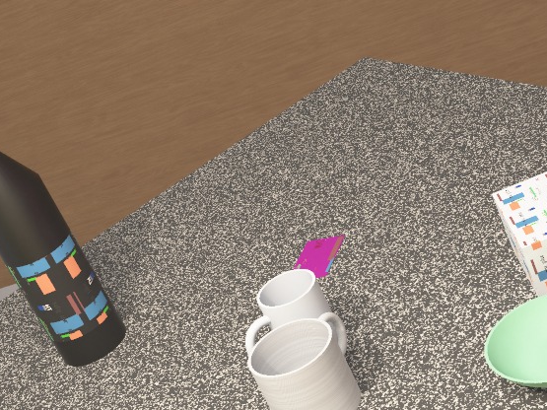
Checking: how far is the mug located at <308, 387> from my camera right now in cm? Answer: 113.8 cm
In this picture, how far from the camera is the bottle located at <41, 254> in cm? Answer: 140.2 cm
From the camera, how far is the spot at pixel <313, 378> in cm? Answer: 113.6 cm
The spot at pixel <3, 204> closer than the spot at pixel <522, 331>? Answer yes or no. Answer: no
